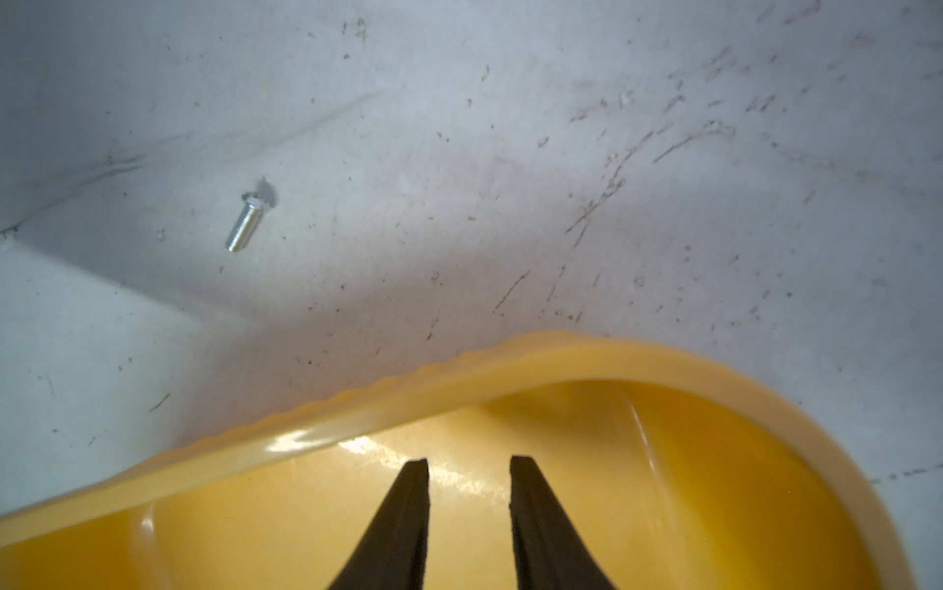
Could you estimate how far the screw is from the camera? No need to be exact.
Roughly 123 mm.
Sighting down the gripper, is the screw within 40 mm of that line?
no
